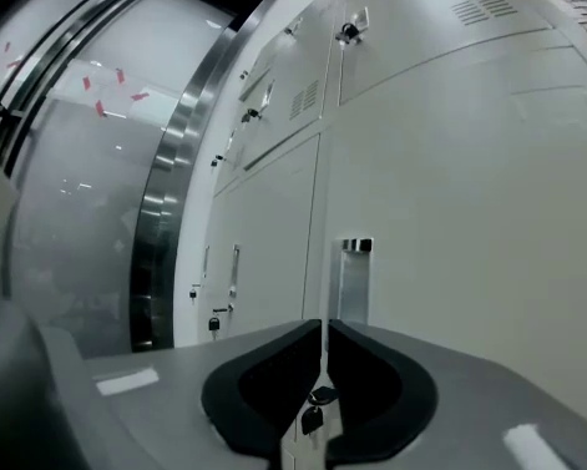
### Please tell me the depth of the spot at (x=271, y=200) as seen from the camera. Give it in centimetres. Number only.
32.0

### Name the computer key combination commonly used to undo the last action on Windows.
Ctrl + Z

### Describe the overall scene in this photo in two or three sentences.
A wide-angle, low view looks up at a bank of pale metal lockers with recessed handles, vents and keys hanging from their locks. On the left is a frosted or hazy glass panel with a shiny metal frame and a few small red marks. Black gripper fingers and a smooth grey surface fill the bottom of the view.

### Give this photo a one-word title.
Lockers

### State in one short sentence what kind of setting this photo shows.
It is an indoor space with metal lockers beside a glass panel.

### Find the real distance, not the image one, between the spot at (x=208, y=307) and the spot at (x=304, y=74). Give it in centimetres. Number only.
64.6

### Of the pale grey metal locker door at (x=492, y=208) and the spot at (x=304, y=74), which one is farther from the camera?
spot at (x=304, y=74)

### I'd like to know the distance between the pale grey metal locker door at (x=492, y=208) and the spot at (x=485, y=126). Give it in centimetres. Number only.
6.8

